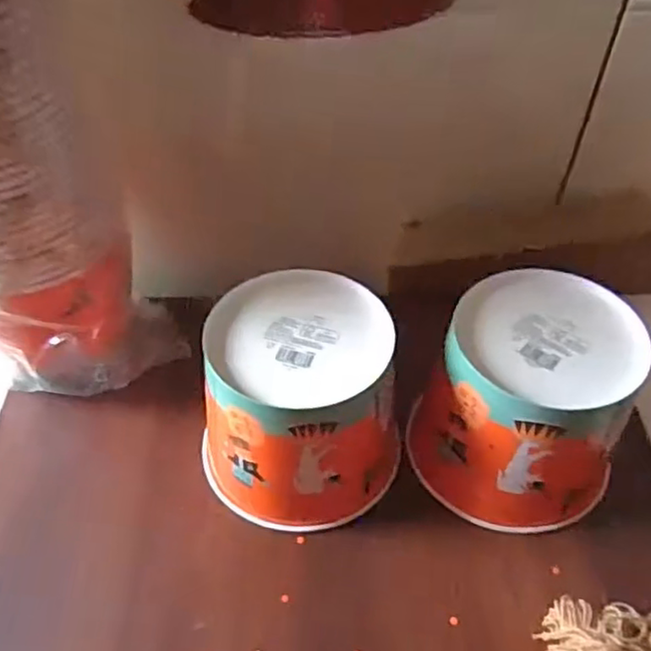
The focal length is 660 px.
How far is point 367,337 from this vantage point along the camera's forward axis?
463 mm

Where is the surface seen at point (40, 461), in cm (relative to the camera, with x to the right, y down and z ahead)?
(-23.6, 11.2, 52.6)

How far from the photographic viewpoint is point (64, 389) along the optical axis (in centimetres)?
55.8

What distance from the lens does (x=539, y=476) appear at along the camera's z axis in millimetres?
465

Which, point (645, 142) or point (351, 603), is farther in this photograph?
point (645, 142)

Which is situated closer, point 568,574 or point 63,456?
point 568,574

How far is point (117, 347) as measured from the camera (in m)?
0.565

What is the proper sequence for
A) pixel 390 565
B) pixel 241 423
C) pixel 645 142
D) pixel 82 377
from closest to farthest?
pixel 241 423 < pixel 390 565 < pixel 82 377 < pixel 645 142

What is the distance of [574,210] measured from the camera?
2.128 ft

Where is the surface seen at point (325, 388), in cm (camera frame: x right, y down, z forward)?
(-0.1, 4.2, 43.4)

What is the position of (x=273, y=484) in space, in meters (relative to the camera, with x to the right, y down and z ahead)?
(-0.038, 0.115, 0.463)

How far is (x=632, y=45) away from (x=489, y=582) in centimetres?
66.0

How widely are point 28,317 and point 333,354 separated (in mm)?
239

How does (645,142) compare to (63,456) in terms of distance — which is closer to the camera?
(63,456)

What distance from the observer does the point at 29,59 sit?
1.336 ft

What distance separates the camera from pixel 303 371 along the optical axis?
44.9 centimetres

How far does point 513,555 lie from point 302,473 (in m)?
0.178

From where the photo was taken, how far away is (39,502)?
1.625 ft

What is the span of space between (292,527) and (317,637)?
8.4cm

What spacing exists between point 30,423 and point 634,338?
0.481 metres

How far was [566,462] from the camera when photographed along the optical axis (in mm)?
462

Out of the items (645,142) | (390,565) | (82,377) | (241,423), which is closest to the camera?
(241,423)

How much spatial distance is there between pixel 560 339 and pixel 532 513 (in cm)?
13.0
